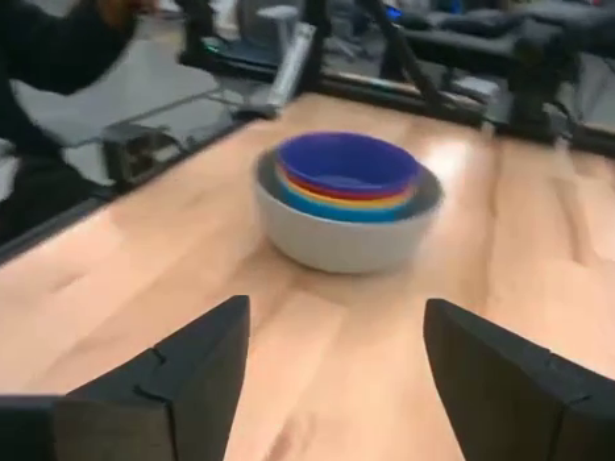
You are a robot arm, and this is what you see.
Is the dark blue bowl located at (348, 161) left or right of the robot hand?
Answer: right
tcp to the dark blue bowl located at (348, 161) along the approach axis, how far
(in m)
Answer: 0.299 meters
